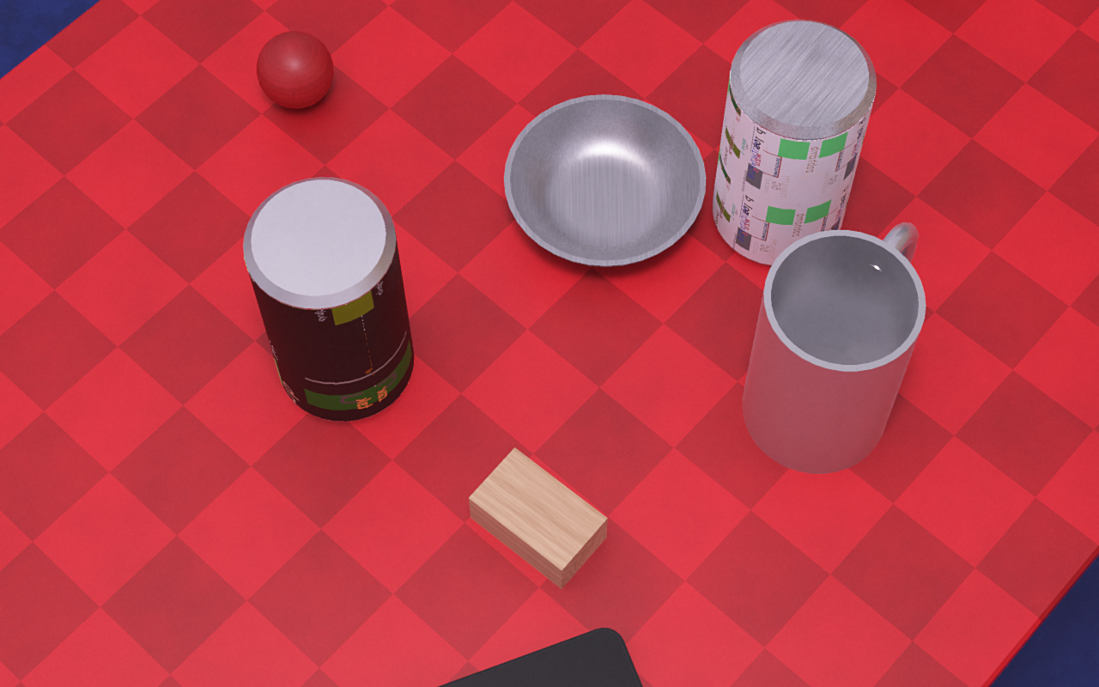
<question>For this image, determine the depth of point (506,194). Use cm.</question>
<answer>approx. 92.9 cm</answer>
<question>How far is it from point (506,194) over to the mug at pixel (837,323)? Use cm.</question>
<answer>approx. 17.5 cm</answer>
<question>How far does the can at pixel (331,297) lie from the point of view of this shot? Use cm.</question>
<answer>approx. 79.4 cm</answer>
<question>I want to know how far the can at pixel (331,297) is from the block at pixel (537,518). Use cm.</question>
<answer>approx. 14.3 cm</answer>
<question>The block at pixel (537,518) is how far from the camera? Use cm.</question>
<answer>approx. 85.1 cm</answer>
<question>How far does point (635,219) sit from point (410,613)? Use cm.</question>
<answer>approx. 23.3 cm</answer>
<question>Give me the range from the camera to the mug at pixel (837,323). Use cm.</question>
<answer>approx. 89.0 cm</answer>
